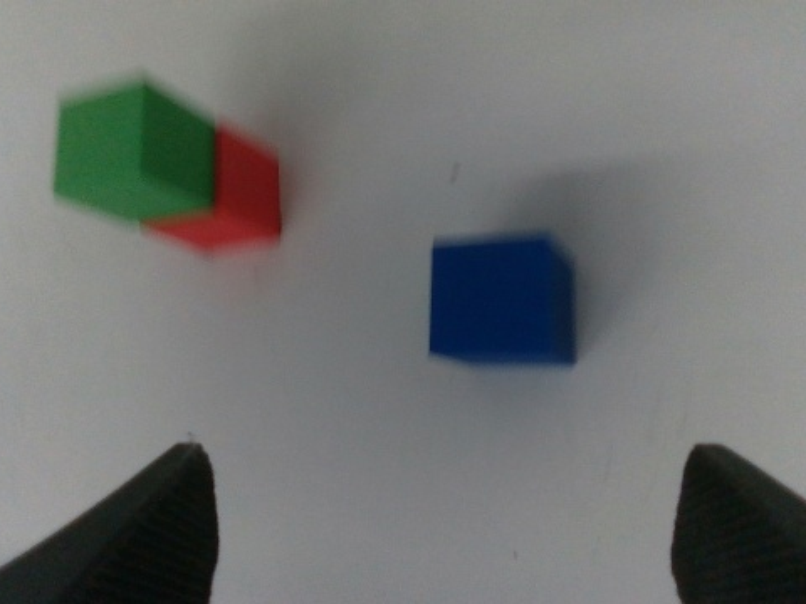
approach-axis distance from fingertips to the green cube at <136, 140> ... 215 mm
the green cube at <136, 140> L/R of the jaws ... Left
